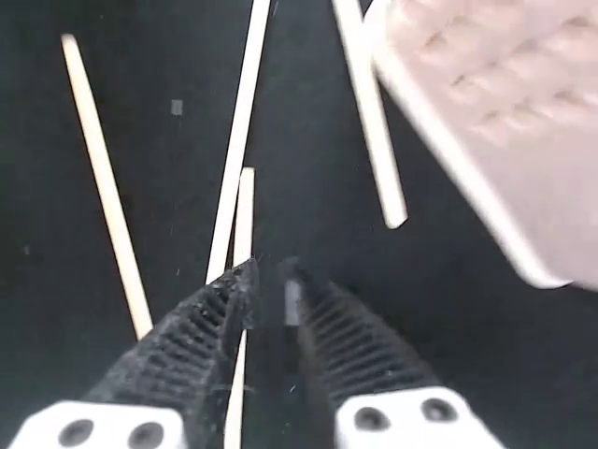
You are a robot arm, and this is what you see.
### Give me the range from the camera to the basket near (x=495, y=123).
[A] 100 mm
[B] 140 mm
[B] 140 mm

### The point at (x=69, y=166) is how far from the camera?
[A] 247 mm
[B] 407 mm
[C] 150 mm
[C] 150 mm

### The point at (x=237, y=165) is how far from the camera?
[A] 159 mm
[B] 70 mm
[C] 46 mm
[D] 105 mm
[A] 159 mm

